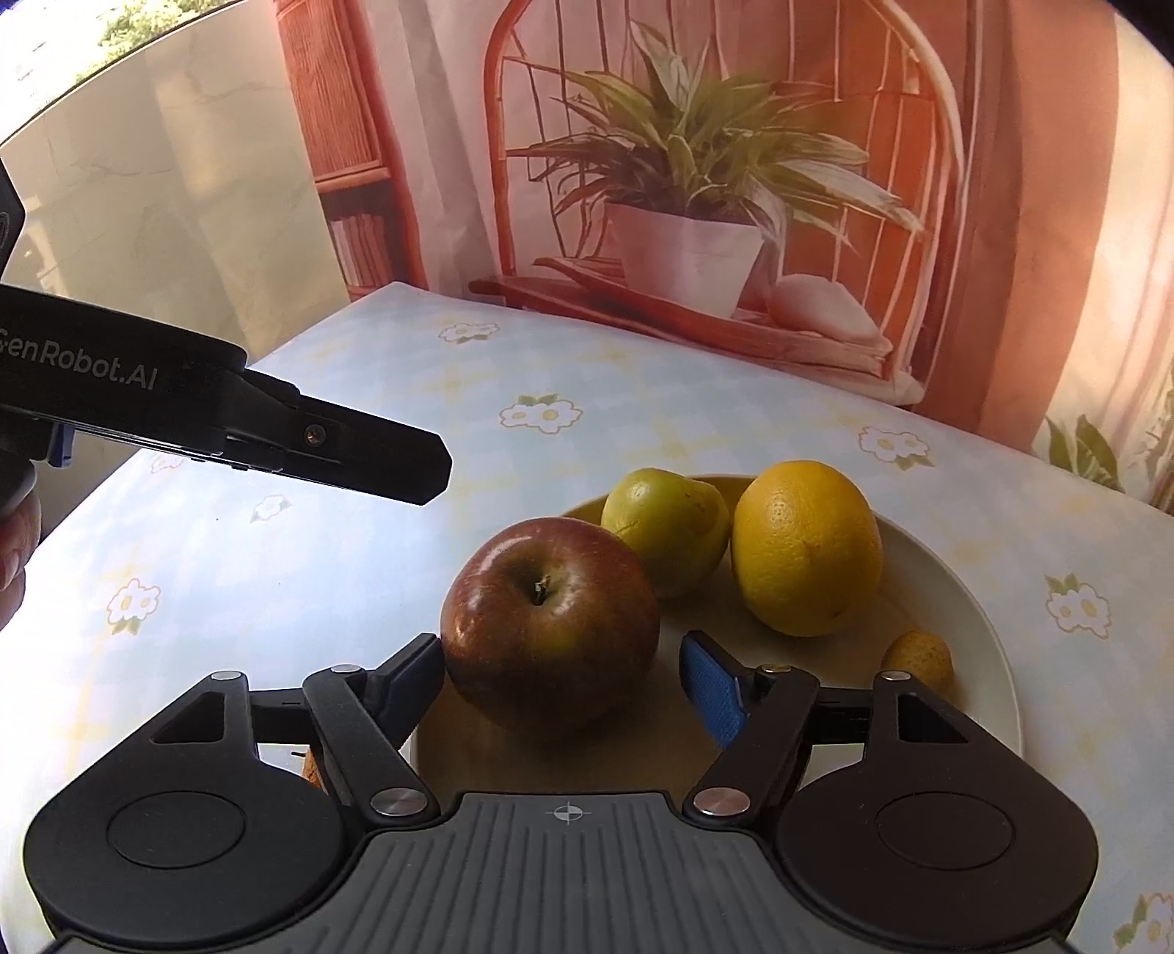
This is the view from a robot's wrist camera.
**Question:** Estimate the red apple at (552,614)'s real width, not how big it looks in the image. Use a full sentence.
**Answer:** From the image, the width of the red apple at (552,614) is estimated at 5.4 centimetres.

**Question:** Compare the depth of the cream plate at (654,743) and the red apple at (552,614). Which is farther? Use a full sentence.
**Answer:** Looking at the cream plate at (654,743) and the red apple at (552,614), the one further back is the cream plate.

